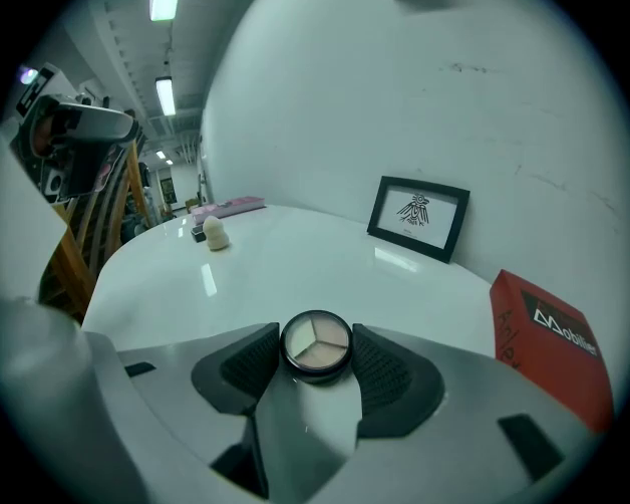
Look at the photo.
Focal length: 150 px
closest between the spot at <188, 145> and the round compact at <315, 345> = the round compact at <315, 345>
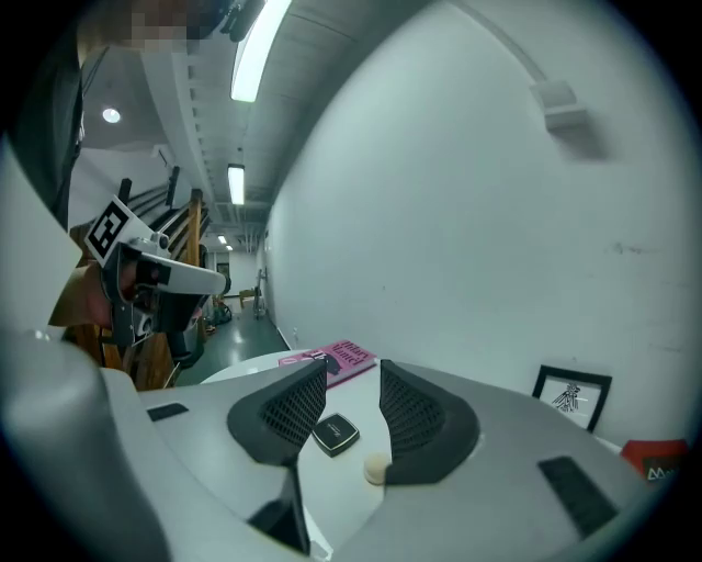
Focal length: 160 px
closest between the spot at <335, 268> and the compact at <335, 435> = the compact at <335, 435>
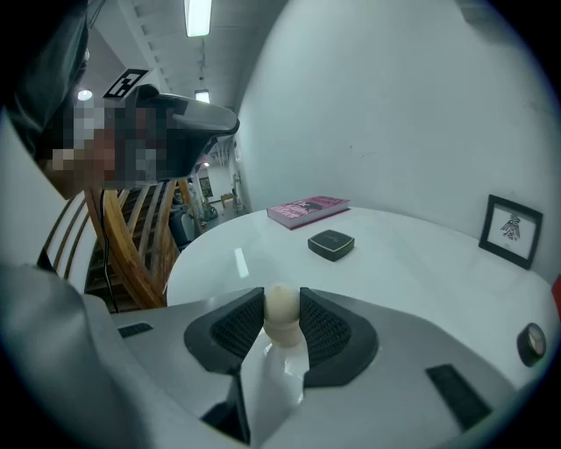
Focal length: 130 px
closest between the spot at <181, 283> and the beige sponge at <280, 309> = the beige sponge at <280, 309>
